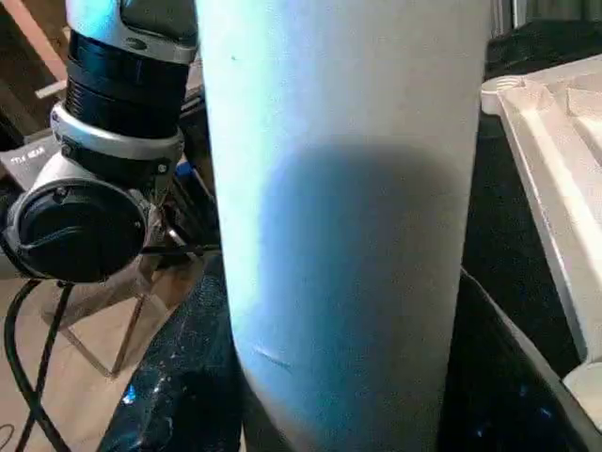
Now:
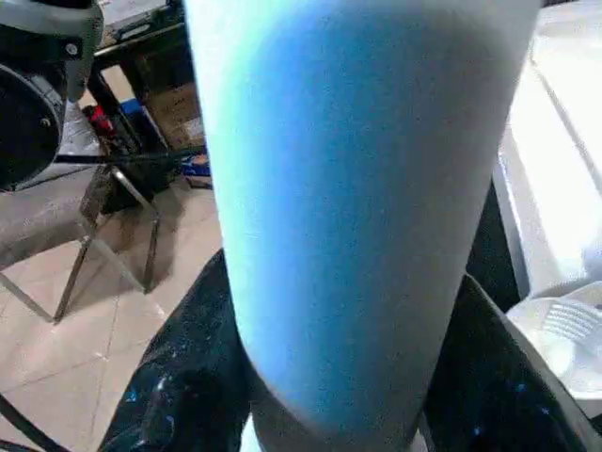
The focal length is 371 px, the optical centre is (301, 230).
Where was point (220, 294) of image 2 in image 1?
on the gripper
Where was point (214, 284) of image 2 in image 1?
on the gripper
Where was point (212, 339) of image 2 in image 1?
on the gripper
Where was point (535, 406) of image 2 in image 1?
on the gripper
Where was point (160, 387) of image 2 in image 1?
on the gripper
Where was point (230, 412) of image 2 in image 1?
on the gripper
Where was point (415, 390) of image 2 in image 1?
on the gripper
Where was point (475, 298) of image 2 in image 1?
on the gripper
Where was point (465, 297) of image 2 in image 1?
on the gripper
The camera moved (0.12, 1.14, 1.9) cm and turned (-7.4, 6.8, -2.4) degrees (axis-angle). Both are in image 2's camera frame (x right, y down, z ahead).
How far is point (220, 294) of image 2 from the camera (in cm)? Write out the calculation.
Same point in image 1: it moves with the camera, so can't triangulate
Depth ≈ 7.0 cm
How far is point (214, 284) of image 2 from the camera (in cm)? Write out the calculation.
Same point in image 1: it moves with the camera, so can't triangulate
Depth ≈ 7.2 cm
